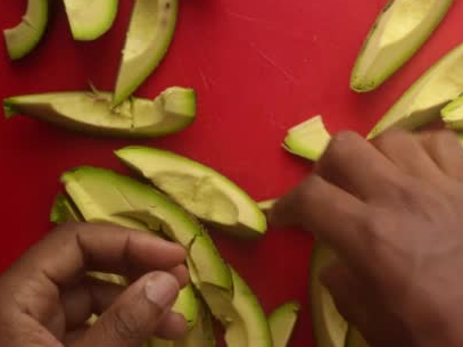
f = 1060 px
Determine whether the avocado slice at (106,117) is positioned at a distance of less than 20 cm from the camera. Yes or no?
Answer:
No.
how far away is the point at (220,69) from the camera in this shot
(in centimeters) Answer in a sentence.
Answer:
It's 52.4 cm away.
Need depth of the point at (424,281) from the camera. (in centimeters) Answer in a sentence.
Answer:
The point at (424,281) sits about 39.8 cm away.
Checking: how far is the point at (353,112) from my camera right now? (in centimeters) Tell me briefly.
Answer:
52.1 cm.
What's the 3D distance the point at (353,112) to the avocado slice at (106,117)? (in centimeters) Tell me briefly.
Answer:
Looks like 12.1 cm.
Could you estimate how far the point at (344,106) is from the camera? (in centimeters) Tell me briefly.
Answer:
About 52.2 cm from the camera.
